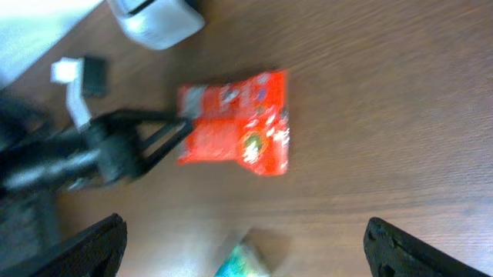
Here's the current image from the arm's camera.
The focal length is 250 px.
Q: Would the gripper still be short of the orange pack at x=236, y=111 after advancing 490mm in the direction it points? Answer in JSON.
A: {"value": false}
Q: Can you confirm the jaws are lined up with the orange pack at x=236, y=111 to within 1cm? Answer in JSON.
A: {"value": false}
